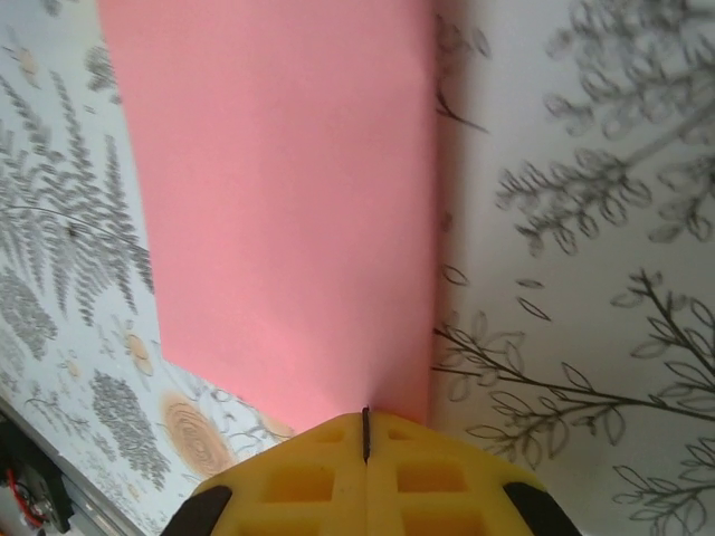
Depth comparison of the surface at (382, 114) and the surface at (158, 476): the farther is the surface at (158, 476).
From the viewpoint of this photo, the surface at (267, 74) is 84 millimeters away.
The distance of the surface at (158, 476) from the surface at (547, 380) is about 192 millimeters.
